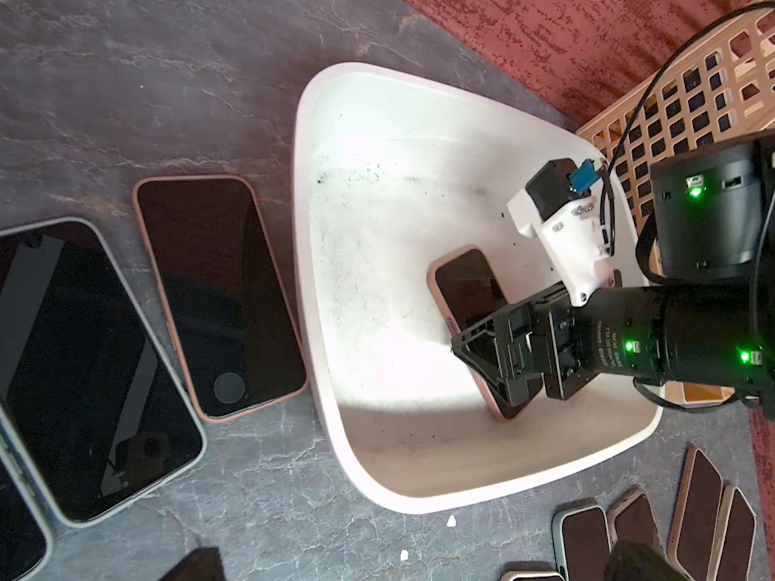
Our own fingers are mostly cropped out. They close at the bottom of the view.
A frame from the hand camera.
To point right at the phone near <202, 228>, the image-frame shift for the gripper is up.
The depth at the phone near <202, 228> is 0.27 meters.
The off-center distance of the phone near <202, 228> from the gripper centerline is 0.14 meters to the left.
